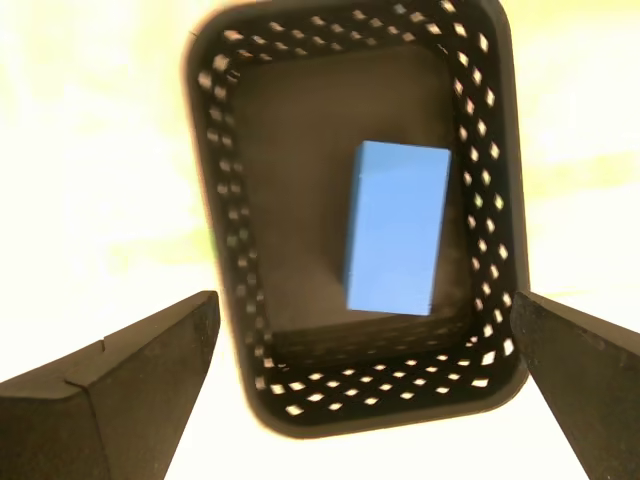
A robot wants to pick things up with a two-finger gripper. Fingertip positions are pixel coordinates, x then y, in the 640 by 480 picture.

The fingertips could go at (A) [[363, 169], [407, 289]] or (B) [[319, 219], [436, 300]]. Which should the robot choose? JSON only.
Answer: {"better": "B", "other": "too_narrow"}

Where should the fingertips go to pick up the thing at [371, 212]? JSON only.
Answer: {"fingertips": [[329, 219], [442, 229]]}

